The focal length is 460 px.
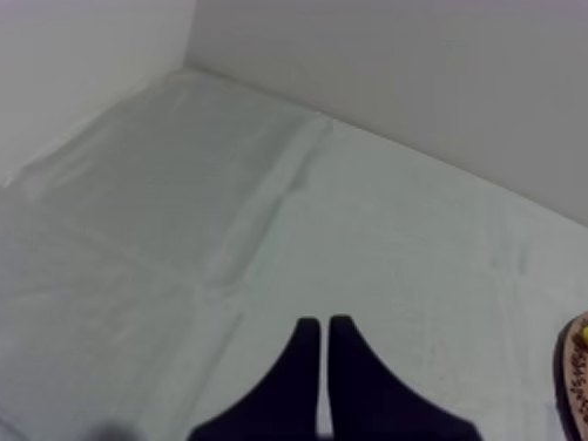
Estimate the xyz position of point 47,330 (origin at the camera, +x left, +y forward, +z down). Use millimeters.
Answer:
(186, 298, 81)

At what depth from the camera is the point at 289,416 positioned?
67mm

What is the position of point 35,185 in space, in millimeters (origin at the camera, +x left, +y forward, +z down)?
(267, 414, -36)

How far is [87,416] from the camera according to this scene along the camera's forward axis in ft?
0.833

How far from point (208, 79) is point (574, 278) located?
0.604 m

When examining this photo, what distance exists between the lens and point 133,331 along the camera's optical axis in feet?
1.046

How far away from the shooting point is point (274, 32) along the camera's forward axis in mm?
632

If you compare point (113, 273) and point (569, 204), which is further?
point (569, 204)

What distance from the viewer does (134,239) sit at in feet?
1.288

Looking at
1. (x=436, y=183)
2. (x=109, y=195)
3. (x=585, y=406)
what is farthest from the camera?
(x=436, y=183)

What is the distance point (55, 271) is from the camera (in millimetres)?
343

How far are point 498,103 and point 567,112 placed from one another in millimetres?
110

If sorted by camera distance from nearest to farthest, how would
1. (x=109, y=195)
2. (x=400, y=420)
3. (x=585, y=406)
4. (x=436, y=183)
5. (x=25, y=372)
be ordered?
(x=400, y=420) < (x=25, y=372) < (x=585, y=406) < (x=109, y=195) < (x=436, y=183)

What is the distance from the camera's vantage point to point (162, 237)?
40.2cm

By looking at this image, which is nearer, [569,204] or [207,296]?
[207,296]

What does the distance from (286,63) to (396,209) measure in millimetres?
287

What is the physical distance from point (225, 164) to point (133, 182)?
0.361 ft

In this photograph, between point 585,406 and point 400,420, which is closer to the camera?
point 400,420

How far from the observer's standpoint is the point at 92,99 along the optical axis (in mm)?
513

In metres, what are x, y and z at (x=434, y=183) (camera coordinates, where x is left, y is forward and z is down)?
(-0.188, 0.589, -0.050)

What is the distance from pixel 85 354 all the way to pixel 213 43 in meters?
0.530

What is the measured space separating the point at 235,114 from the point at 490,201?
37.3 cm

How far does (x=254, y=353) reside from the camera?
32.5 centimetres
